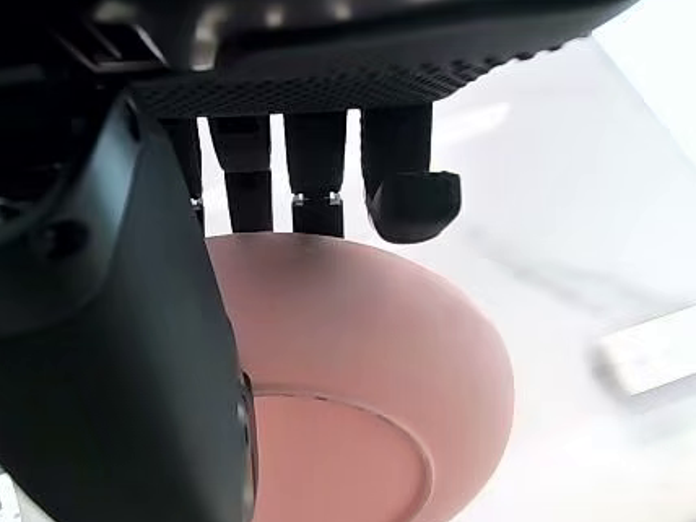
### Using depth, how far is the spot at pixel (574,246) from the spot at pixel (617,353)?
15.5 centimeters.

### what is distance of the spot at pixel (366,261) to the camera
12.3 centimeters.

### Is the spot at pixel (654,113) less than 60 centimeters from the camera? Yes or no?
No.

### Along the viewing direction, how far away is the spot at pixel (134,340)?
5.1 centimeters.

### How far away from the viewer does the spot at pixel (574,246) sit?
72.6 centimeters.

### For the spot at pixel (556,326) and the spot at pixel (384,405), how much farther from the camera is the first?
55.2 centimeters.

### Work out how far the spot at pixel (617,353) is from the camera's viewpoint.
64.7 centimeters.

